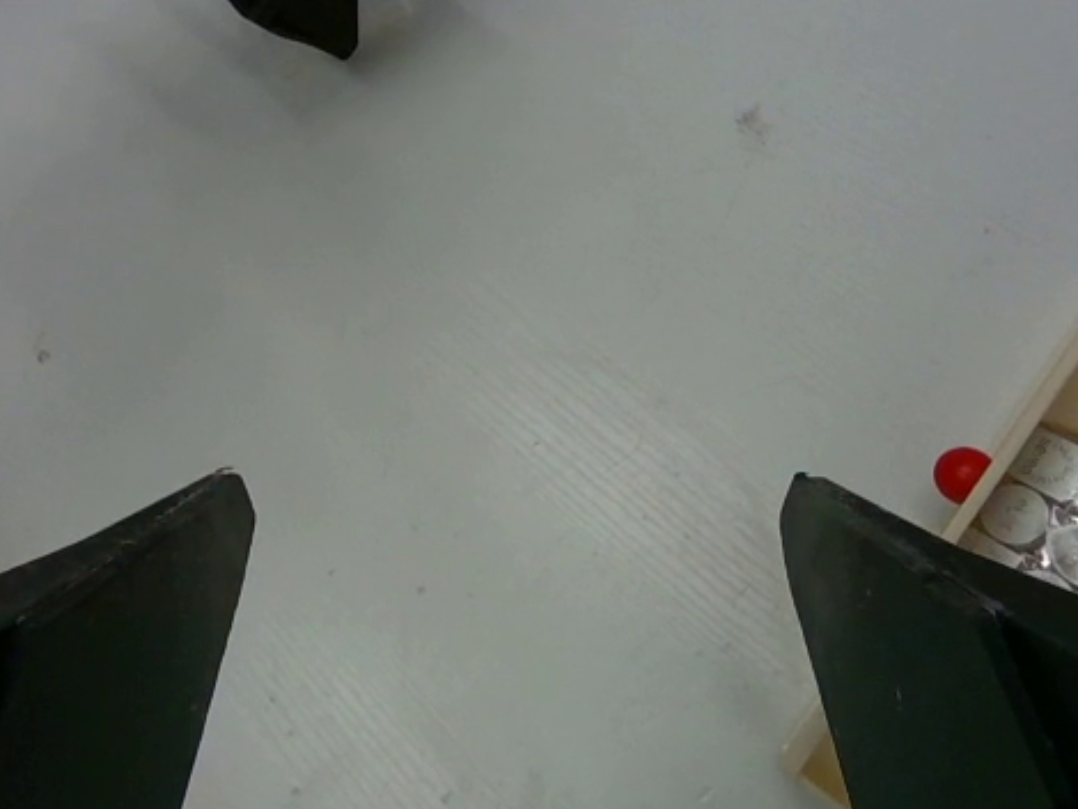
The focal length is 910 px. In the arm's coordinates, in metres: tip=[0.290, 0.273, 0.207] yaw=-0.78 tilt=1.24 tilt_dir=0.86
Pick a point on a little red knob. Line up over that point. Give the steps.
Little red knob: pixel (959, 468)
Spot straight below the gripper: (637, 625)
Gap right in the image ≈ 0.111 m
Gap up in the image ≈ 0.041 m
Image right, in the arm's axes = (cos(yaw), sin(yaw)) = (cos(-0.78), sin(-0.78)) = (0.711, -0.703)
Image up, in the arm's axes = (-sin(yaw), cos(yaw)) = (0.703, 0.711)
Move = gap right * image right + gap up * image up = 0.111 * (0.711, -0.703) + 0.041 * (0.703, 0.711) = (0.108, -0.049) m
New position = tip + move = (0.290, 0.273) + (0.108, -0.049) = (0.398, 0.224) m
Distance to move = sqrt(0.108^2 + (-0.049)^2) = 0.119 m
Lined up to begin with (within 0.02 m)? 0.119 >= 0.02, so no
